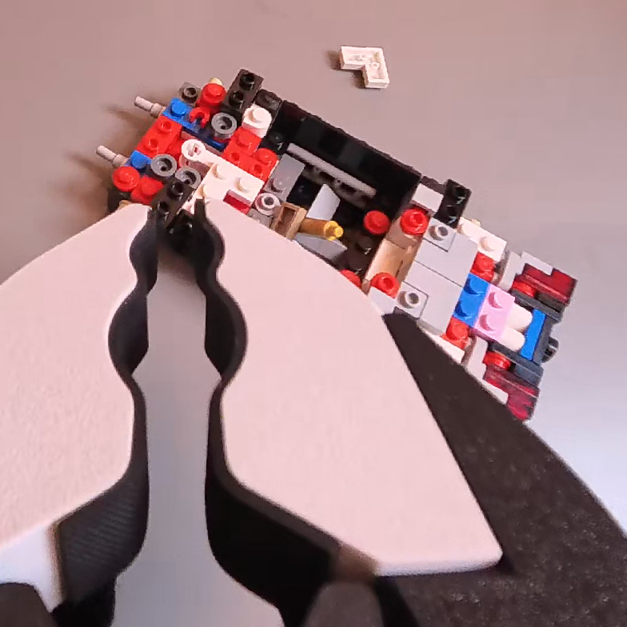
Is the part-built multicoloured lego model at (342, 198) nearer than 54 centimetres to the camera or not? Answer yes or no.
Yes

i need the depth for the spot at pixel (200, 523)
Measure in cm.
17.6

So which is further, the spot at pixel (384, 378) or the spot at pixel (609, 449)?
spot at pixel (609, 449)

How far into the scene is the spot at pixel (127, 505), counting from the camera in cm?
7.0

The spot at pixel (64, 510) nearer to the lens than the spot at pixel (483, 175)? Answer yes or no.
Yes

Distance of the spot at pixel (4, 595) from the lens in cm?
5.7

